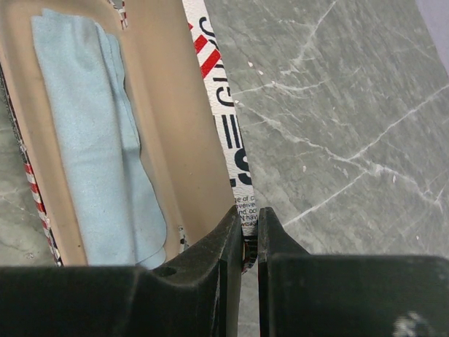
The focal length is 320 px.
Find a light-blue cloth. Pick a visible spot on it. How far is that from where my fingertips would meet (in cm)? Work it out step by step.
Where the fingertips would meet: pixel (252, 213), depth ≈ 14.9 cm
Light-blue cloth: pixel (121, 220), depth ≈ 14.4 cm
Ahead = object depth - fingertip depth = 14.4 - 14.9 = -0.5 cm
Right of the fingertips ≈ -6.0 cm
Down from the fingertips ≈ 0.3 cm
Total distance = sqrt(ahead^2 + right^2 + down^2) = sqrt((-0.5)^2 + (-6.0)^2 + 0.3^2) = 6.0 cm
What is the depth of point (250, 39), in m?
0.247
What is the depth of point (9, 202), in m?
0.143
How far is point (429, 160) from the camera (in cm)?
41.1
